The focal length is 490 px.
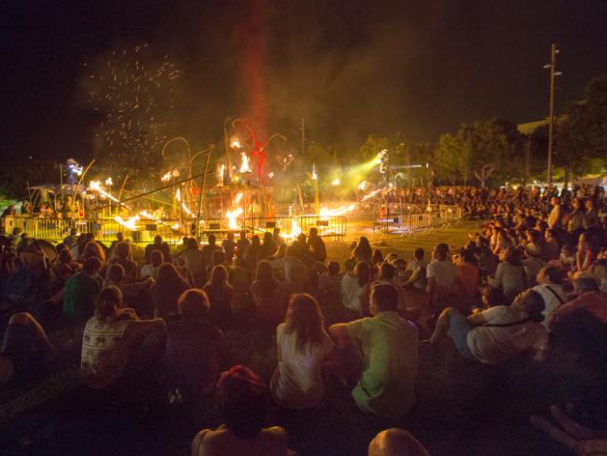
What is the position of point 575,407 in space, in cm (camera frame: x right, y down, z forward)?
(274, 180, 495)

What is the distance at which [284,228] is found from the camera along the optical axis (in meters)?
22.0

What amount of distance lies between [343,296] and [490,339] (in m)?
3.30

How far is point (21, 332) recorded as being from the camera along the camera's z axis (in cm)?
580

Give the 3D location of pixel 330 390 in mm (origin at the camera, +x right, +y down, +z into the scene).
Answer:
(299, 1799, 5442)

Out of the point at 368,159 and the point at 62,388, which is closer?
the point at 62,388

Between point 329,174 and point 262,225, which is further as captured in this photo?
point 329,174

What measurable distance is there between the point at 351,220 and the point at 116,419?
29.6 metres

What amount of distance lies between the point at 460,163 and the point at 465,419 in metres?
57.1

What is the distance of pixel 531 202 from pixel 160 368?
2949 centimetres

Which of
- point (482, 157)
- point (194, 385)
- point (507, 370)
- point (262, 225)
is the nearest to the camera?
point (194, 385)

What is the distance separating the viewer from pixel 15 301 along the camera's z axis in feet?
26.6

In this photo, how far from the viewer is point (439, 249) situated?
27.5ft

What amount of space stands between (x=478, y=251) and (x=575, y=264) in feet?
6.57

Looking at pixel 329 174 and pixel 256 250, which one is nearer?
pixel 256 250

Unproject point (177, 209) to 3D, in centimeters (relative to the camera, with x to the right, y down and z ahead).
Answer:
(-704, -105, 2740)

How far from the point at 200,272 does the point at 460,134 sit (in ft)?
181

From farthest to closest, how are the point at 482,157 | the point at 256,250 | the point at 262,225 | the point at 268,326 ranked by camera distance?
1. the point at 482,157
2. the point at 262,225
3. the point at 256,250
4. the point at 268,326

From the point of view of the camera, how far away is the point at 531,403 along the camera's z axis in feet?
18.0

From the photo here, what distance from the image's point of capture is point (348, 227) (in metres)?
28.3

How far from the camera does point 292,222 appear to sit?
21.1 meters

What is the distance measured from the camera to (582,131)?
4130 cm

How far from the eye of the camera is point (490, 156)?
57.6 m
